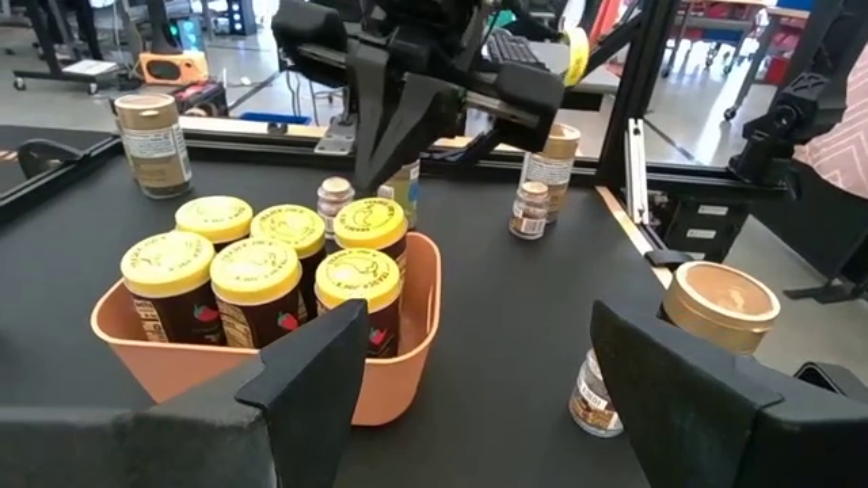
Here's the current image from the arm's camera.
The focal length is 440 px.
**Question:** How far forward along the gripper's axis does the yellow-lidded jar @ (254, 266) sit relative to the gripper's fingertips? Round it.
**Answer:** ~14 centimetres

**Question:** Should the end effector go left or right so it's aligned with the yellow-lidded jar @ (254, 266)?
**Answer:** Left

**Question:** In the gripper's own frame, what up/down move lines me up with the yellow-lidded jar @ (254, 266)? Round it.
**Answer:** Down by 4 centimetres

